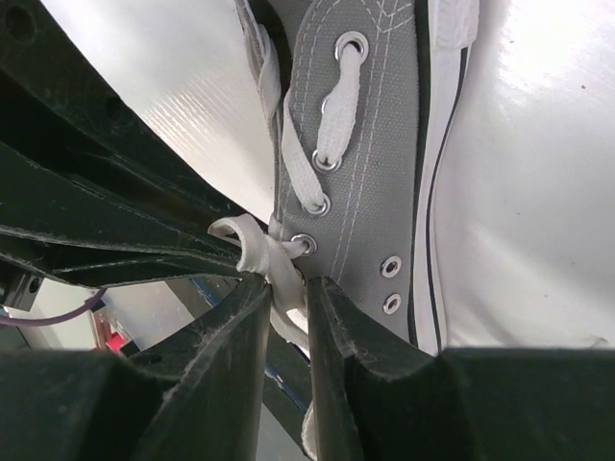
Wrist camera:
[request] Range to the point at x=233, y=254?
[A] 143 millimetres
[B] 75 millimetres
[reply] [A] 143 millimetres
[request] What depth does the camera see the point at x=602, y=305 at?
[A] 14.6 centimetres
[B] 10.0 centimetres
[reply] [A] 14.6 centimetres
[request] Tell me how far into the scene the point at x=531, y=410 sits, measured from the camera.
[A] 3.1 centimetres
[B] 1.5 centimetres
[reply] [A] 3.1 centimetres
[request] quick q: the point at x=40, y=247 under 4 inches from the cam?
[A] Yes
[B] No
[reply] [B] No
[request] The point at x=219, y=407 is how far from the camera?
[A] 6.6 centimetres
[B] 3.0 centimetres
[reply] [A] 6.6 centimetres
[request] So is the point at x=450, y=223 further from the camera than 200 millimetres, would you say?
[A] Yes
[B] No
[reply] [B] No
